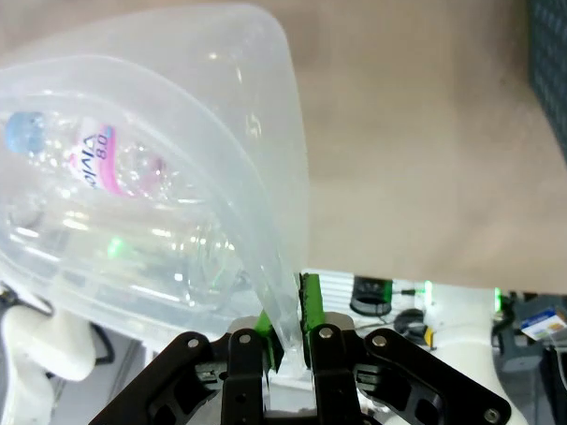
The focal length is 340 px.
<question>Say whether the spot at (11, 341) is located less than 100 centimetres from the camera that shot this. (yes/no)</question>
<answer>yes</answer>
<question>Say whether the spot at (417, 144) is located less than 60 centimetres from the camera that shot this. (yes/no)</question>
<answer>yes</answer>
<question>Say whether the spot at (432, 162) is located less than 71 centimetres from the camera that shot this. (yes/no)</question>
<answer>yes</answer>
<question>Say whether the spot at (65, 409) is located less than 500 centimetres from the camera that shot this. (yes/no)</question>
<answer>yes</answer>
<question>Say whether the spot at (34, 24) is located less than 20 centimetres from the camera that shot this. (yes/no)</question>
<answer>no</answer>
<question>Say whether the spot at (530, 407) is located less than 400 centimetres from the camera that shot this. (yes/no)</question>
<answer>yes</answer>
